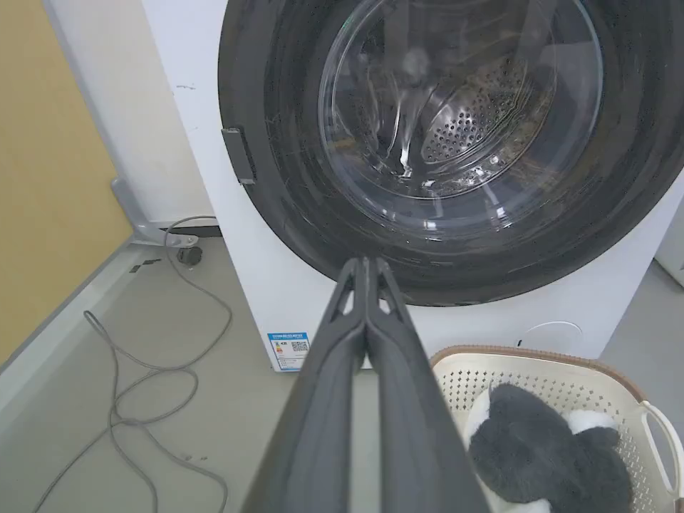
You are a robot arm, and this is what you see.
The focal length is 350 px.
- Of the two, the spot at (x=58, y=269) and the door at pixel (x=277, y=107), which is closest to the camera? Use a full sentence.
- Between the door at pixel (x=277, y=107) and the spot at (x=58, y=269), the nearer to the camera turns out to be the door at pixel (x=277, y=107).
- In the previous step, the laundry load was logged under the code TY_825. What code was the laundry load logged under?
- The laundry load was logged under the code TY_825.
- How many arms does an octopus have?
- Eight arms.
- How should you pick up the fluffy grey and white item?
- Pinch the soft fabric gently and lift slowly.
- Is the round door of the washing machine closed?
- Yes, the round door is shut.
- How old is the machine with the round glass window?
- I can't tell its age from a photo.
